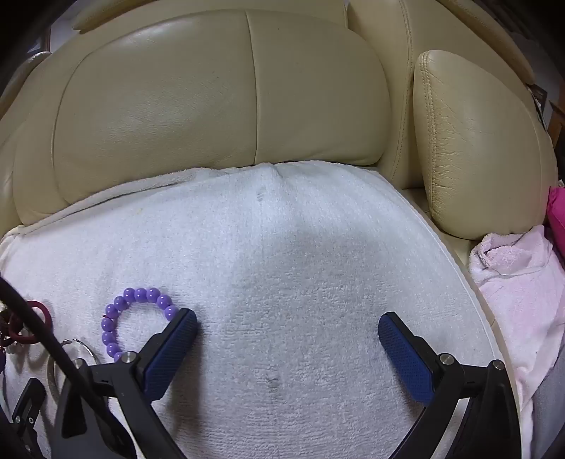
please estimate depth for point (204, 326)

The camera is 0.107 m from point (204, 326).

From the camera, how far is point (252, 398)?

I'd estimate 0.083 m.

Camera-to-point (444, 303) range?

About 0.122 m.

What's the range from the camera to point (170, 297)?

Roughly 0.117 m.

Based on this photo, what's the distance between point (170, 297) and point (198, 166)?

approx 0.150 m

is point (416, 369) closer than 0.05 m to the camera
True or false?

false

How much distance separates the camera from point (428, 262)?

0.148 m.

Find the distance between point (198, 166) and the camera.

About 0.208 m.

